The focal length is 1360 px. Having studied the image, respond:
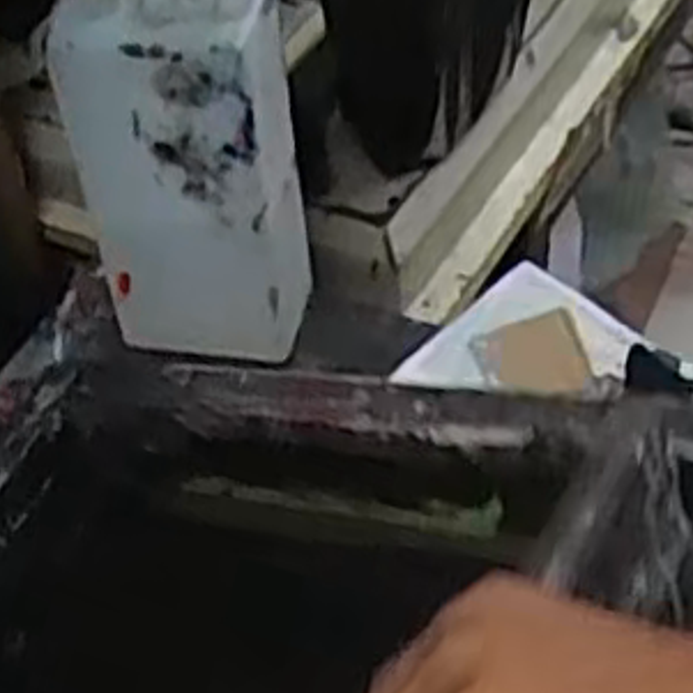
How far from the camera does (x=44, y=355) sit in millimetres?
728

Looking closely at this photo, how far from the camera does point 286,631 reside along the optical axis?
668 millimetres

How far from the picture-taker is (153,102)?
1.997 ft

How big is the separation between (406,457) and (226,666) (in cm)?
19.0

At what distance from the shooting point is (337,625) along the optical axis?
26.20 inches

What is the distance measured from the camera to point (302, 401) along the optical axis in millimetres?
578

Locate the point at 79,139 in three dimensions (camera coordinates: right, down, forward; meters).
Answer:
(-0.123, -0.094, 0.631)

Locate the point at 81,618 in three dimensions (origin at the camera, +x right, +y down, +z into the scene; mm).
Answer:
(-133, 137, 666)

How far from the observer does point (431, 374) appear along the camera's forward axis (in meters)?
0.698

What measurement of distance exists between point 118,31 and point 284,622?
0.289 meters

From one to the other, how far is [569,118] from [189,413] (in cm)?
42.4

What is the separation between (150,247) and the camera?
669 mm

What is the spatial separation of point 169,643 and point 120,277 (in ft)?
0.613

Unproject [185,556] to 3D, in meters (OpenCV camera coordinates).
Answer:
(-0.079, 0.103, 0.656)

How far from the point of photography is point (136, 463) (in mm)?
637

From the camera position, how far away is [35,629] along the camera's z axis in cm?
66.5

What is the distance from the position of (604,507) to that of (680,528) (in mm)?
58
